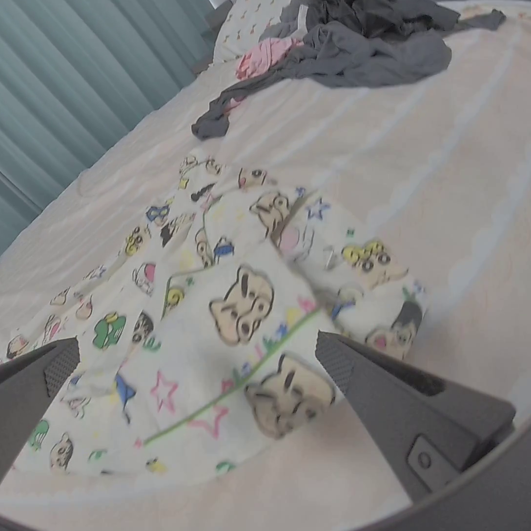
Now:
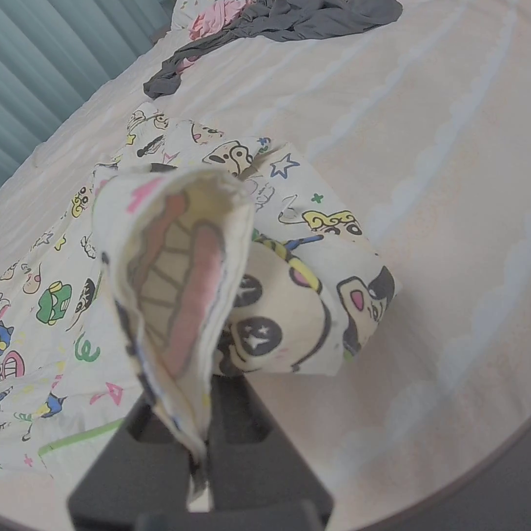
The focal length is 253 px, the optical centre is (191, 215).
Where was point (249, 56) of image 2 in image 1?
[299, 102]
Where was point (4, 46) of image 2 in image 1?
[51, 74]
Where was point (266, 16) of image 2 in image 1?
[314, 58]
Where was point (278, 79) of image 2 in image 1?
[333, 133]
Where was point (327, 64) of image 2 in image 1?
[382, 120]
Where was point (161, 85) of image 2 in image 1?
[210, 127]
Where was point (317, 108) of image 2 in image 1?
[375, 172]
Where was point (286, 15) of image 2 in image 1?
[335, 59]
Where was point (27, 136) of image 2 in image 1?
[71, 161]
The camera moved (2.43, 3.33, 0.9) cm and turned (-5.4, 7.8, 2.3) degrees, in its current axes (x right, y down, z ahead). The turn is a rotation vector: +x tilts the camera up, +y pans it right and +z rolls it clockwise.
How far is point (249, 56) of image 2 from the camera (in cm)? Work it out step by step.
Match in image 1: (299, 102)
Lens distortion: too large to triangulate
Estimated depth: about 37.3 cm
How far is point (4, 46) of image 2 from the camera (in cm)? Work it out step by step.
Match in image 1: (51, 74)
Lens distortion: too large to triangulate
Estimated depth: about 100.0 cm
